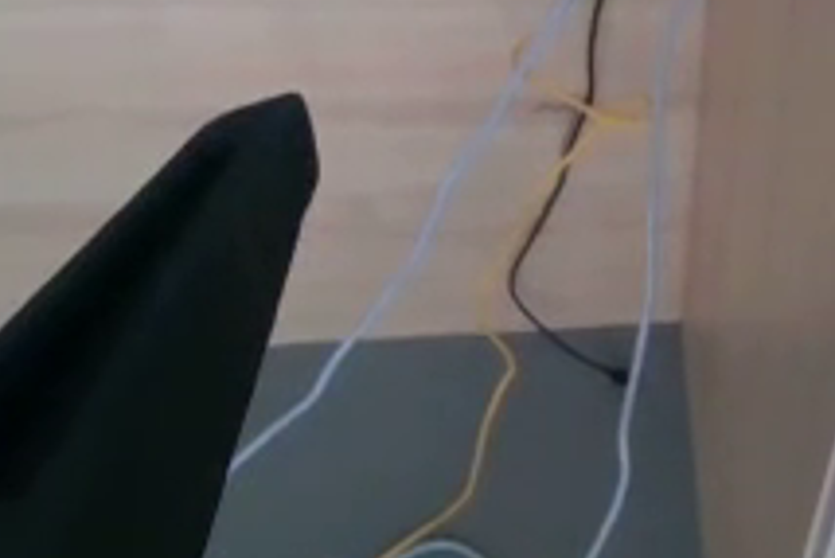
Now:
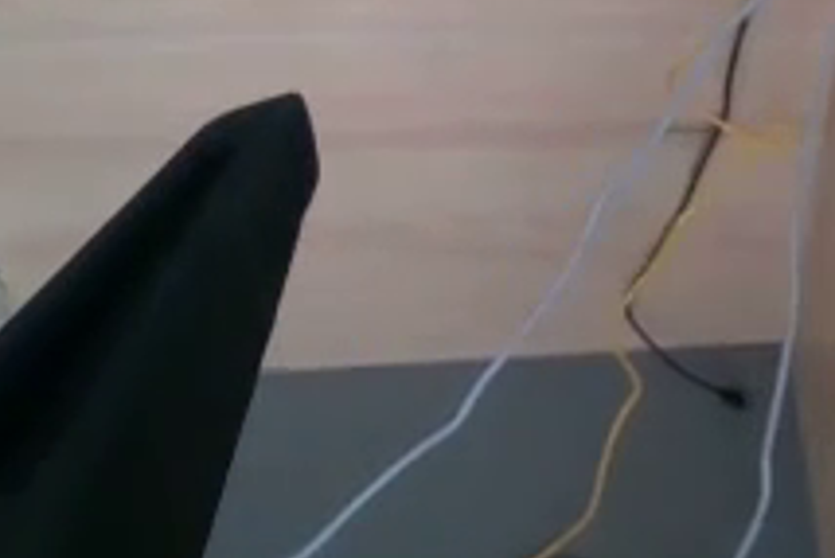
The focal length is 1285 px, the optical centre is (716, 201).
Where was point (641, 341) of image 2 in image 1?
[527, 322]
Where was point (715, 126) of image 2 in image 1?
[572, 105]
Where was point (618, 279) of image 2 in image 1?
[488, 259]
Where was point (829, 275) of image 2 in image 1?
[696, 253]
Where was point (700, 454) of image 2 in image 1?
[582, 434]
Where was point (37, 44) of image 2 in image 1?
out of view
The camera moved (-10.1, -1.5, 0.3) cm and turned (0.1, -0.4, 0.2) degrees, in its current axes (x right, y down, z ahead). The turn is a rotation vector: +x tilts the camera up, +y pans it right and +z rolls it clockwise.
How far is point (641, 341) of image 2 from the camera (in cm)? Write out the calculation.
Match in image 1: (527, 322)
Lens distortion: small
With the camera's turn undone = (527, 322) rotated by (-0.1, 0.4, -0.2) degrees = (537, 325)
Disparity in x = 537 - 641 = -104 px
Pixels from centre = 537 - 716 = -179 px
Depth = (focal length * move right - pixels from centre * move ahead) / disparity = (1285 * (-10.1) - (-179) * 0.3) / (-104) = (-12978.5 - (-53.7)) / (-104) = -12924.8 / (-104) = 124.3 cm
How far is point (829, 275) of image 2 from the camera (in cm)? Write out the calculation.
Match in image 1: (696, 253)
Lens distortion: small
With the camera's turn undone = (696, 253) rotated by (-0.1, 0.4, -0.2) degrees = (705, 255)
Disparity in x = 705 - 829 = -124 px
Pixels from centre = 705 - 716 = -11 px
Depth = (focal length * move right - pixels from centre * move ahead) / disparity = (1285 * (-10.1) - (-11) * 0.3) / (-124) = (-12978.5 - (-3.3)) / (-124) = -12975.2 / (-124) = 104.6 cm
